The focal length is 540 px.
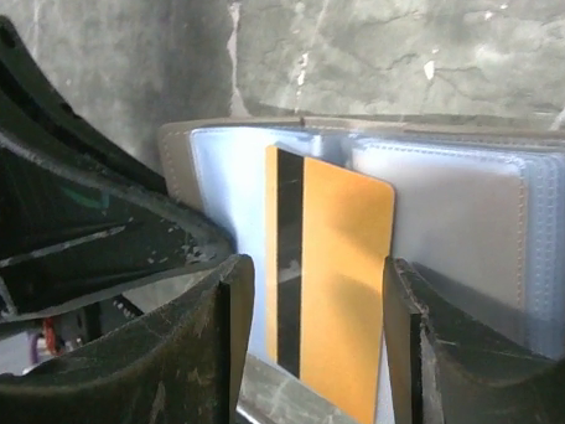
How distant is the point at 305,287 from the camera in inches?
7.34

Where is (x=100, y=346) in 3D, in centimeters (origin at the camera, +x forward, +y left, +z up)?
(9.4, 3.0, -2.3)

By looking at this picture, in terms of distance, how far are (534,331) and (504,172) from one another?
1.67 inches

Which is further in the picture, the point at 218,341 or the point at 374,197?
the point at 374,197

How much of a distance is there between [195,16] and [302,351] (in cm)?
13.4

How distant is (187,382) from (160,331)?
0.01m

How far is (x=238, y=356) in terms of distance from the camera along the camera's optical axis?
0.13 metres

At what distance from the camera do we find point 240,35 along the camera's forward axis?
19.5cm

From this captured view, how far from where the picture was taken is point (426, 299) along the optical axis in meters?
0.11

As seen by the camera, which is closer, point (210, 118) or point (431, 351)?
point (431, 351)

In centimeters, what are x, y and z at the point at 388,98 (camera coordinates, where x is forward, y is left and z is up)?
(15.3, -3.1, 3.3)

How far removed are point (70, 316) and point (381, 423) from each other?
26.2 cm

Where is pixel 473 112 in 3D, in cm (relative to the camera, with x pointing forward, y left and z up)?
(13.4, -5.0, 2.6)

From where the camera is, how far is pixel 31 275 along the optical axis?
0.20m

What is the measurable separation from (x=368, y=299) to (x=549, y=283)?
0.06 meters

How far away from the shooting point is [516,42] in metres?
0.12

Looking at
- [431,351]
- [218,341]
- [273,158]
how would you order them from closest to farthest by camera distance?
[431,351] → [218,341] → [273,158]

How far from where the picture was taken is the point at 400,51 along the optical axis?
0.480 feet

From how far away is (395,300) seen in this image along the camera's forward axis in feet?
0.39

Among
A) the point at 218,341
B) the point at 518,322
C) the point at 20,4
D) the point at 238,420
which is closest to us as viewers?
the point at 218,341

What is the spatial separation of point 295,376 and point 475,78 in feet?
0.42

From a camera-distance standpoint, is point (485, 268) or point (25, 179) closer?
point (485, 268)

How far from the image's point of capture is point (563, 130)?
0.12 metres
